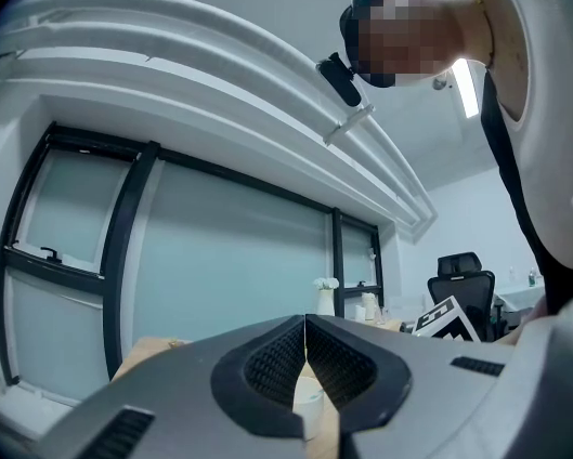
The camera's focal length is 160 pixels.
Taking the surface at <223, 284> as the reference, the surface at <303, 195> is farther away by 0.50 m.
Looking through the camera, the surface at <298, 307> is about 1.23 m away.
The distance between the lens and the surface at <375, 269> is 1.92 m.
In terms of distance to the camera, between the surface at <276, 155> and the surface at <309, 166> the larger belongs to the surface at <309, 166>.
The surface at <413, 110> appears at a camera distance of 1.61 m.
